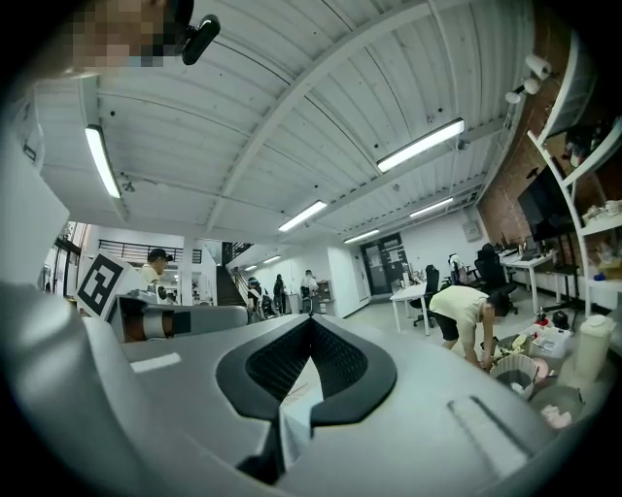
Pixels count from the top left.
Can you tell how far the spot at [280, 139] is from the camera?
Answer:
About 1.49 metres
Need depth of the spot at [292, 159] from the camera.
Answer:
About 1.82 metres
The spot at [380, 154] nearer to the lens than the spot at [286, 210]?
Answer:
Yes
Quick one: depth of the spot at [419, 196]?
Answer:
About 3.24 metres
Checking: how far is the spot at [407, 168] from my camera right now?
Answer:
About 2.01 metres
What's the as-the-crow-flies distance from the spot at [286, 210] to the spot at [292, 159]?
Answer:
About 1.32 metres
